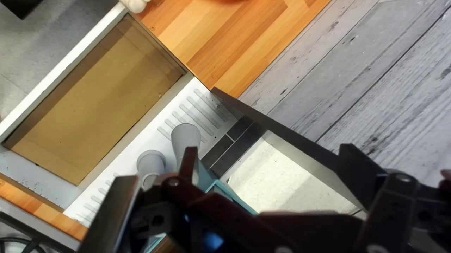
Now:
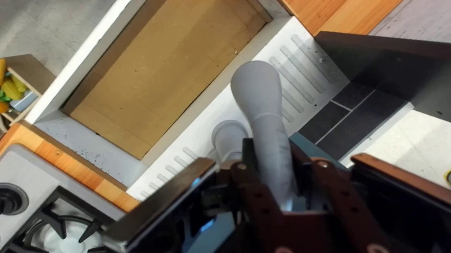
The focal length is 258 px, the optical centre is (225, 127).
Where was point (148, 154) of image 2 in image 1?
[84, 180]
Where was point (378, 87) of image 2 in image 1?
[249, 126]
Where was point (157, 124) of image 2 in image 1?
[93, 154]
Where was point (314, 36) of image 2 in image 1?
[210, 89]
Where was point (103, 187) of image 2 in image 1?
[41, 211]
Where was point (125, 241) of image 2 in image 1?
on the gripper
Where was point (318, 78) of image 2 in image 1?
[215, 118]
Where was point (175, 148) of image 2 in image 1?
[107, 173]
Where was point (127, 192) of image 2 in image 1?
[64, 213]
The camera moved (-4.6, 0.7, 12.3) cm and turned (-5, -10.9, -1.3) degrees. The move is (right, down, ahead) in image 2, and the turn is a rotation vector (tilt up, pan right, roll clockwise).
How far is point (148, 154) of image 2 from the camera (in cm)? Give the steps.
Same point in image 1: (84, 180)
Lens distortion: small
With the camera's turn undone = (84, 180) rotated by (5, 10.9, 1.3) degrees = (143, 151)
Disparity in x = 143 − 148 = -5 px, too small to triangulate
Estimated depth ≈ 42.3 cm
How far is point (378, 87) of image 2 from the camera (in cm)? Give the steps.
Same point in image 1: (249, 126)
Lens distortion: small
With the camera's turn undone = (249, 126) rotated by (5, 10.9, 1.3) degrees = (301, 104)
Disparity in x = 301 − 378 = -77 px
Pixels from centre = 301 − 225 = 76 px
Depth = (focal length × move right − pixels from centre × move ahead) ÷ disparity = (258 × (-4.6) − 76 × 12.3) ÷ (-77) = (-1186.8 − 934.8) ÷ (-77) = -2121.6 ÷ (-77) = 27.6 cm
